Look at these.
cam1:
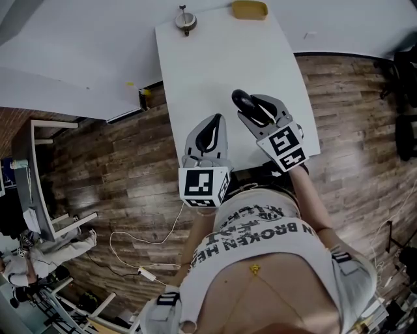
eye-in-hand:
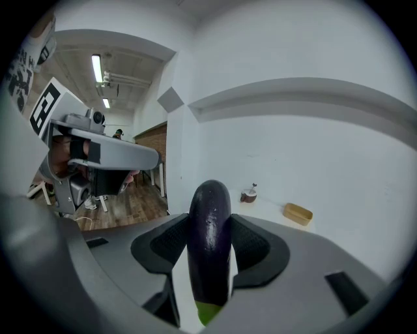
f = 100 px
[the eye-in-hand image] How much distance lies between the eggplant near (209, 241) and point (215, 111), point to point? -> ~38.2 in
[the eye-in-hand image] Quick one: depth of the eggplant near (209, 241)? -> ~3.1 in
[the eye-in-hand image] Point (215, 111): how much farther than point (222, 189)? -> ~29.0 in
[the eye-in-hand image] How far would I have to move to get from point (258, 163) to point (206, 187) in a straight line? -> ~24.9 in
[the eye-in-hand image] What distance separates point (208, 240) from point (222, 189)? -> ~2.3 in
